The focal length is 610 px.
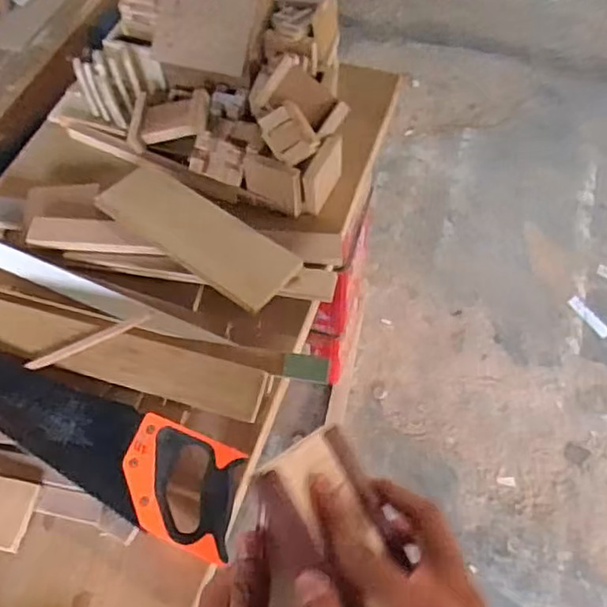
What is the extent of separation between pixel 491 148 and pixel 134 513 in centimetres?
159.4

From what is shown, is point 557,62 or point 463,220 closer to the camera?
point 463,220

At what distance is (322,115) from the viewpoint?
851mm

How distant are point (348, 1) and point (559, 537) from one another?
6.024 ft

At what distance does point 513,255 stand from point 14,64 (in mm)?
1327

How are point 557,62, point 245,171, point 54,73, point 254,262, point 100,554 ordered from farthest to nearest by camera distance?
point 557,62 → point 54,73 → point 245,171 → point 254,262 → point 100,554

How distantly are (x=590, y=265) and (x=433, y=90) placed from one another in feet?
2.86

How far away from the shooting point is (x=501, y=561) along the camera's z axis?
1378mm

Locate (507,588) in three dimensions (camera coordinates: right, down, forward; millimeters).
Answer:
(448, 627, 1351)

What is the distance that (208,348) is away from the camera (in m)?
0.72

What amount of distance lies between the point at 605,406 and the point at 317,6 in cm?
119.4

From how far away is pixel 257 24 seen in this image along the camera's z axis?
34.72 inches

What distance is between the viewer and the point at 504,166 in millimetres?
1850

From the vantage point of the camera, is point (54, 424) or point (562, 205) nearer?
point (54, 424)

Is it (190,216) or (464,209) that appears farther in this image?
(464,209)

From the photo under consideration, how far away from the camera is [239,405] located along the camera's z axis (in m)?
0.70

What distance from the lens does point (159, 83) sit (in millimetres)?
969

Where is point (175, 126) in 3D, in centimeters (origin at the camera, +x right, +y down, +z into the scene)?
(-18.4, -25.6, 88.6)

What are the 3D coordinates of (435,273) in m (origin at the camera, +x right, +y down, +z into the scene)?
(0.377, -0.084, 1.746)

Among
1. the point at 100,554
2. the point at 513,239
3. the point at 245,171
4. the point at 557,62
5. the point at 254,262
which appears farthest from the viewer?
the point at 557,62

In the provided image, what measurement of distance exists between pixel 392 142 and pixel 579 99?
657 mm

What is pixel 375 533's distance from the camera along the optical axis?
1.131 feet

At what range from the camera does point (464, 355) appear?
1608mm
